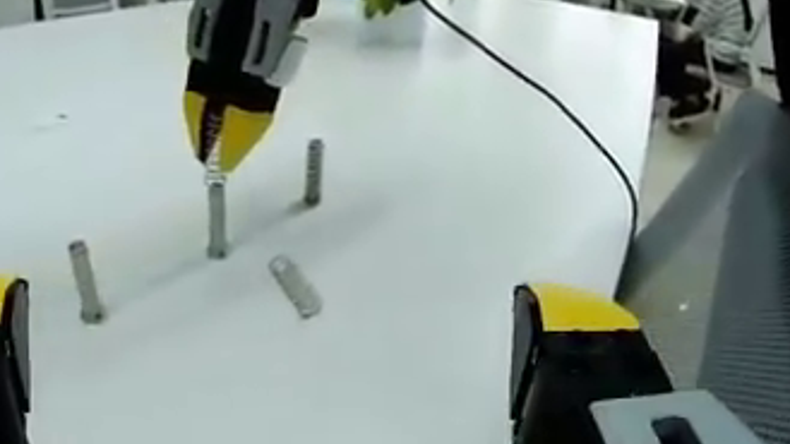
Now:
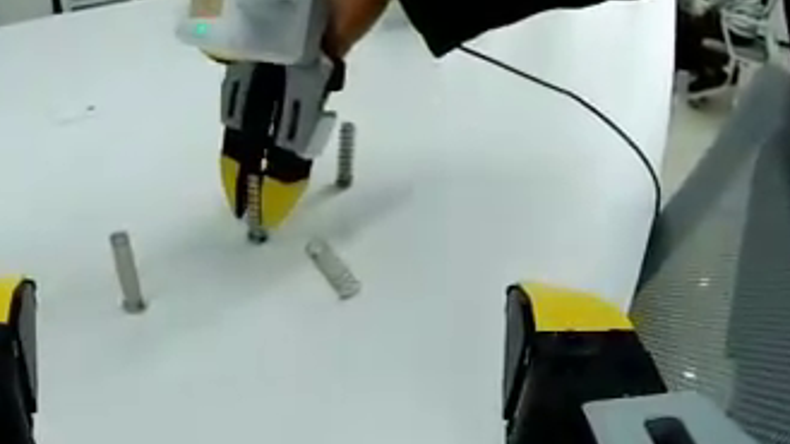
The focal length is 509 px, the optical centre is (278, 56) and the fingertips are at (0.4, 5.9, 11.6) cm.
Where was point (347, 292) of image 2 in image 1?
[309, 311]
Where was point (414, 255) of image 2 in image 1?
[381, 273]
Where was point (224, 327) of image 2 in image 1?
[191, 338]
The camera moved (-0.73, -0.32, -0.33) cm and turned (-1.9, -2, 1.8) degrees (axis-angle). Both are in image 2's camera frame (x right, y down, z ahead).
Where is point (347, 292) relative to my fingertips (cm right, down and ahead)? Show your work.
Match in image 1: (309, 311)
Lens distortion: too large to triangulate
Estimated depth: about 29.9 cm
Right of the camera: about 4.4 cm
Down from the camera: about 15.1 cm
From the fingertips = (right, down, depth) - fingertips = (4.4, 15.1, 29.9) - (0.4, 5.9, 11.6) = (4.0, 9.2, 18.3) cm
Between the fingers? no
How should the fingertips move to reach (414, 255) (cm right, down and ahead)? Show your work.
Match in image 1: (381, 273)
Lens distortion: too large to triangulate
Estimated depth: about 33.4 cm
Right of the camera: about 9.7 cm
Down from the camera: about 14.2 cm
From the fingertips = (right, down, depth) - fingertips = (9.7, 14.2, 33.4) - (0.4, 5.9, 11.6) = (9.3, 8.3, 21.8) cm
Between the fingers? no
